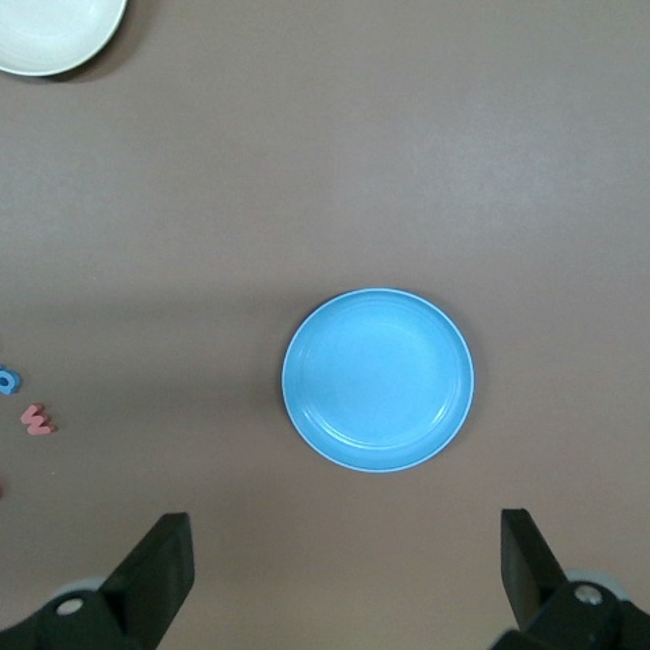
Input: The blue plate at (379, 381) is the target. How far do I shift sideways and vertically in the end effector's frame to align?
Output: Shift 0.5 in to the right and 1.7 in down.
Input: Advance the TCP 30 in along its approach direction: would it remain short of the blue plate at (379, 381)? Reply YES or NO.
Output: NO
